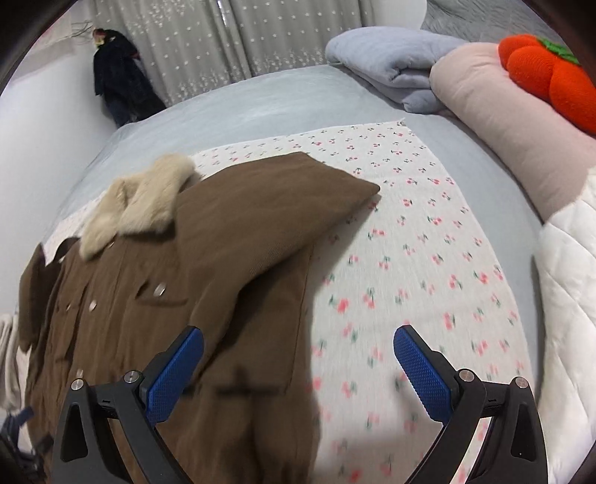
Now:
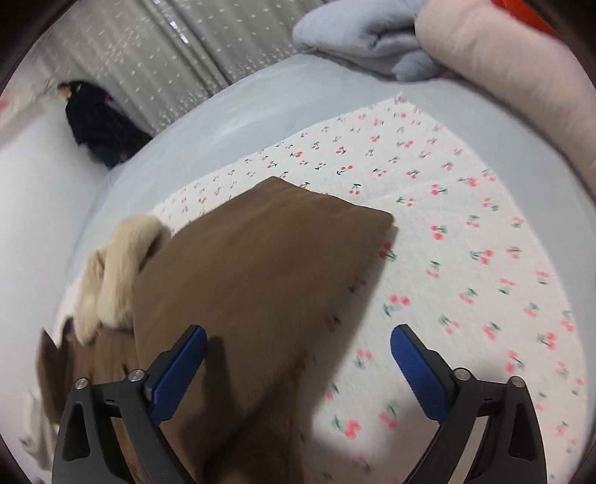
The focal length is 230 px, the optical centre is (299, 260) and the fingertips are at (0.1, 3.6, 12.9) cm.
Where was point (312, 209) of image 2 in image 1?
[328, 172]
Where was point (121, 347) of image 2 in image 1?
[139, 253]
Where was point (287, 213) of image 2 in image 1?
[311, 171]
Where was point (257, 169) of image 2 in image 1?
[284, 146]
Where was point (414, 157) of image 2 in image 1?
[401, 161]
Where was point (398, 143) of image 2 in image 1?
[391, 150]
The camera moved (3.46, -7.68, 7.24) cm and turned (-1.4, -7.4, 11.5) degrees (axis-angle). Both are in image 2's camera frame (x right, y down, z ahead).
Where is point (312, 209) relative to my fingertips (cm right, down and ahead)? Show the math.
In image 1: (328, 172)
Lens distortion: too large to triangulate
Depth ≈ 15.3 cm
Right of the camera = (x - centre x) * depth / focal length = (312 - 299) * 15.3 / 230 = 0.9 cm
Down from the camera = (y - centre y) * depth / focal length = (209 - 260) * 15.3 / 230 = -3.4 cm
Offset = (right, down, depth) - fingertips = (0.9, -3.4, 15.3) - (0.1, 3.6, 12.9) = (0.8, -7.0, 2.4) cm
If I closed now, would that point be between the fingertips? no
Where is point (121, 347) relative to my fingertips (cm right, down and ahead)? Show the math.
In image 1: (139, 253)
Lens distortion: too large to triangulate
Depth ≈ 19.9 cm
Right of the camera ≈ -21.4 cm
Down from the camera ≈ 10.5 cm
Offset = (right, down, depth) - fingertips = (-21.4, 10.5, 19.9) - (0.1, 3.6, 12.9) = (-21.5, 6.9, 7.0) cm
If I closed now, would that point be between the fingertips? no
